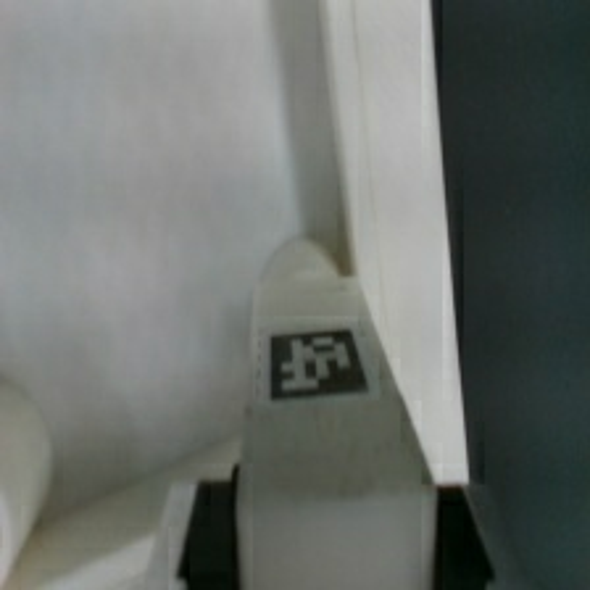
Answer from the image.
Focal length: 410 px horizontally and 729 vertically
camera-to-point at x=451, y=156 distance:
14.7 cm
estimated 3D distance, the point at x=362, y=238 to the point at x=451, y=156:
4.7 cm
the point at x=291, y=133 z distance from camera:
14.2 cm
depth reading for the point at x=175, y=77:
13.8 cm
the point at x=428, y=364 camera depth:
12.9 cm
